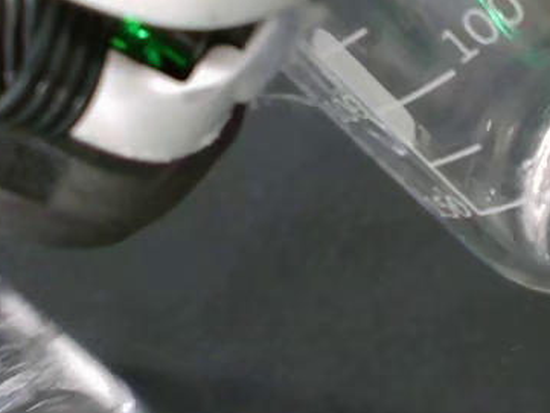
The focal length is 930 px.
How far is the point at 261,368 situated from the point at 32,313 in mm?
84

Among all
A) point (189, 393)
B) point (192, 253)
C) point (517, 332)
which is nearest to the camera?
point (517, 332)

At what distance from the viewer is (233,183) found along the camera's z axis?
0.890 ft

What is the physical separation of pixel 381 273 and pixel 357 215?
2.2 cm

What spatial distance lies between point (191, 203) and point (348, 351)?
0.08m

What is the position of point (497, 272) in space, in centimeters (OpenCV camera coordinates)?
(5.1, 1.5, 21.2)

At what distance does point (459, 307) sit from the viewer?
0.21 m

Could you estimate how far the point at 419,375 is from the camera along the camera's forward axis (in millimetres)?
204

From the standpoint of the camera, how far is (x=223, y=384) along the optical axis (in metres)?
0.23

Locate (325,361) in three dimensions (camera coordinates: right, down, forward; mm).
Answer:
(12, 37, 217)

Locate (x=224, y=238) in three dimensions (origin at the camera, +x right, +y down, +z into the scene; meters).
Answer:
(-0.014, 0.009, 0.258)

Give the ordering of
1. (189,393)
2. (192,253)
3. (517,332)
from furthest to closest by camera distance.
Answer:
(192,253), (189,393), (517,332)

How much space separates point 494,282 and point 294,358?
0.05 metres

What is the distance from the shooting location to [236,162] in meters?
0.28

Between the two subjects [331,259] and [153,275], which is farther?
[153,275]

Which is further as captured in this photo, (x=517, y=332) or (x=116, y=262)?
(x=116, y=262)

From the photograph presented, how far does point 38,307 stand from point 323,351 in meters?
0.10

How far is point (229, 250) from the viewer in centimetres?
25.5

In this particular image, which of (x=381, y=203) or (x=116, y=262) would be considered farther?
(x=116, y=262)

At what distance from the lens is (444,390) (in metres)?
0.20

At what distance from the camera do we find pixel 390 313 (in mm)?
218

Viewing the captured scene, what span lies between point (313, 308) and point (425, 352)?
3.4 centimetres

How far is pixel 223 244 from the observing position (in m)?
0.26
